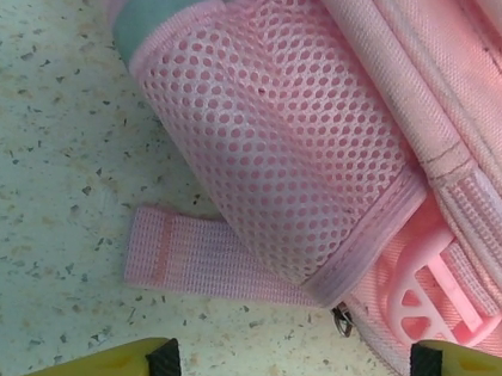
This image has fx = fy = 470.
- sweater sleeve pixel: not found
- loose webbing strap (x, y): <193, 258>
